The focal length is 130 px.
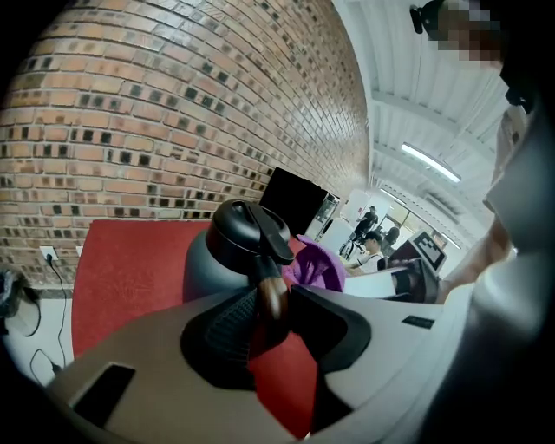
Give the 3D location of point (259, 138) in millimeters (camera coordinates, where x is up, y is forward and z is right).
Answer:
(446, 676, -74)

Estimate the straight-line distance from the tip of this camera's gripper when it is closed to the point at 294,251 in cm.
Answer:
49.8

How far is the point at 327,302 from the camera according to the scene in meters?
0.07

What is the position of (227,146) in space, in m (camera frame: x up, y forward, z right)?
(0.351, 0.585, -0.224)

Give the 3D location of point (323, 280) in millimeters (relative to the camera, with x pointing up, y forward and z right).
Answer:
(-74, 137, 58)

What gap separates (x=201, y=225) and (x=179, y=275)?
0.733 ft

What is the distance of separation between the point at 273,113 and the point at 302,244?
2.484 feet

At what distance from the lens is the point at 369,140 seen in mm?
2097

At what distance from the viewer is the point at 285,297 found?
0.309 ft

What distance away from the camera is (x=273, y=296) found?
0.09 m

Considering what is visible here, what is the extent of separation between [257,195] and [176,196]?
0.53 meters

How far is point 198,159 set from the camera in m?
0.53

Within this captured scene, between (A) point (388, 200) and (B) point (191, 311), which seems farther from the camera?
(A) point (388, 200)

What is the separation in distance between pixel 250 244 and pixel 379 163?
5.04 meters

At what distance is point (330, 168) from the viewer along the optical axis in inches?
59.75

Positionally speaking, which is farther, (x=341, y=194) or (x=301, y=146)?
(x=341, y=194)

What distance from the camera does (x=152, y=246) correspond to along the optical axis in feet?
0.83

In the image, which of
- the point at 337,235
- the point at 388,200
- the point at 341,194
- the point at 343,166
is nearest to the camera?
the point at 337,235

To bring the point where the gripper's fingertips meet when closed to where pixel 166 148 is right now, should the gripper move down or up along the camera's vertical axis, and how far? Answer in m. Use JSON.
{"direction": "up", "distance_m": 0.329}

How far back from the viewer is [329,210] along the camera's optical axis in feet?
2.79

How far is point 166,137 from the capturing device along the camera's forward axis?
1.259 feet

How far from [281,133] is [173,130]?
0.61m

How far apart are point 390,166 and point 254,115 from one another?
15.037 feet

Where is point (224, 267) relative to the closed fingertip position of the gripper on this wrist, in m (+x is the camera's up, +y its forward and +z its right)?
(0.004, 0.008, -0.055)

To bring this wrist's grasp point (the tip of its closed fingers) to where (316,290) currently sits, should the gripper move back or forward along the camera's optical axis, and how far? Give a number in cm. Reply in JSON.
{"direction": "back", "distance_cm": 2.5}

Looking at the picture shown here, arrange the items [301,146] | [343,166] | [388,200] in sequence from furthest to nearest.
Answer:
[388,200] → [343,166] → [301,146]

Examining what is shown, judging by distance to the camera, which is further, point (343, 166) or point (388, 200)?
point (388, 200)
